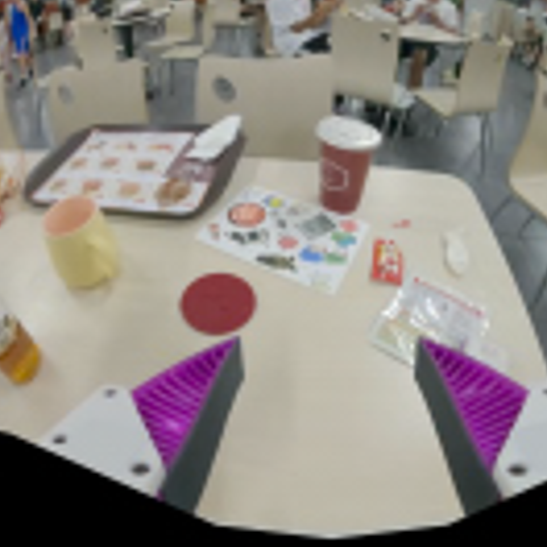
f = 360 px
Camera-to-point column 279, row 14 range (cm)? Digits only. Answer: 208.5
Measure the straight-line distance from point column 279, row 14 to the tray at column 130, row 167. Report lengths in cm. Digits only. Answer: 219.5
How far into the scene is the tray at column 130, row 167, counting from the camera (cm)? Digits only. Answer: 62.1
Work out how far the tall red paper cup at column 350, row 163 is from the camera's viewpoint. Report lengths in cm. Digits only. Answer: 47.2
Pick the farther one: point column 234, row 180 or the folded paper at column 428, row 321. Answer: point column 234, row 180
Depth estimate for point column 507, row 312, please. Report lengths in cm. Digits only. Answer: 40.5
